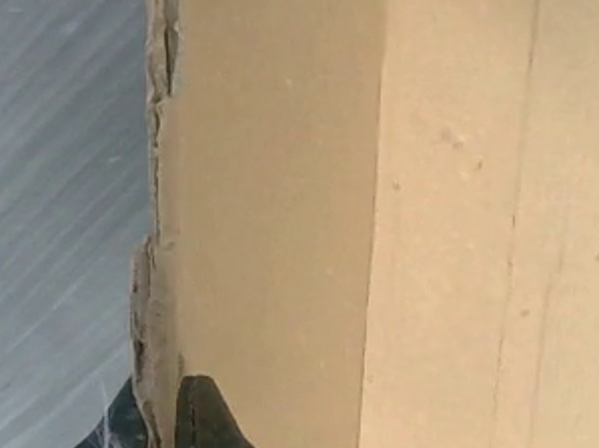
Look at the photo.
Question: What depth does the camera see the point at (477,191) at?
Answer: Estimated at 33.3 cm.

